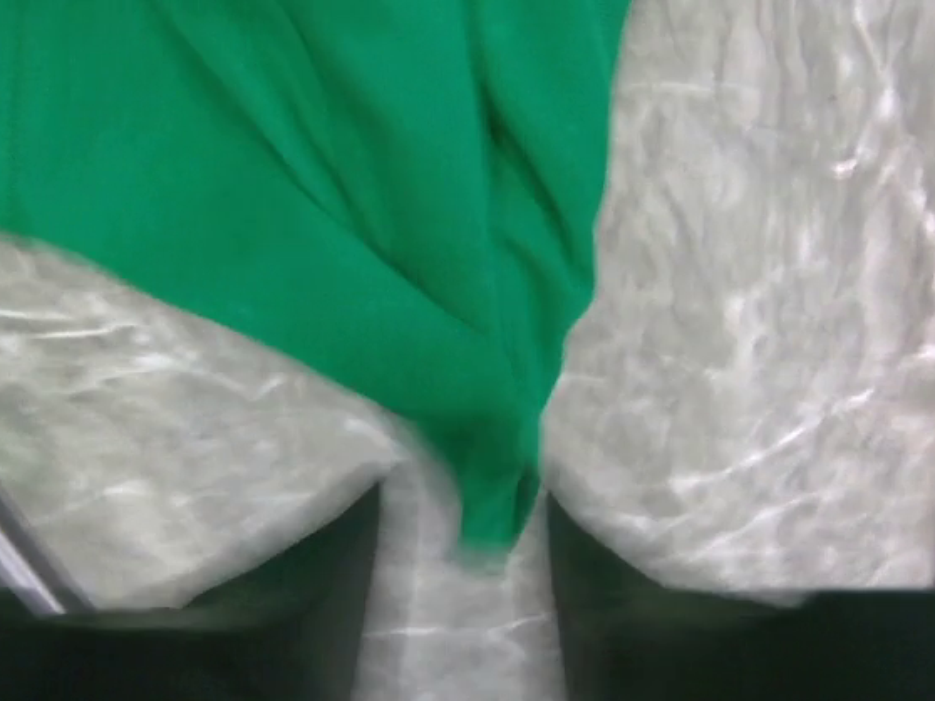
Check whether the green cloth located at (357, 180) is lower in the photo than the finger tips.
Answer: no
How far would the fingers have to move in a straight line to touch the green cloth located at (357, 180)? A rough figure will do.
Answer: roughly 3in
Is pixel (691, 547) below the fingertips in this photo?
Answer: yes
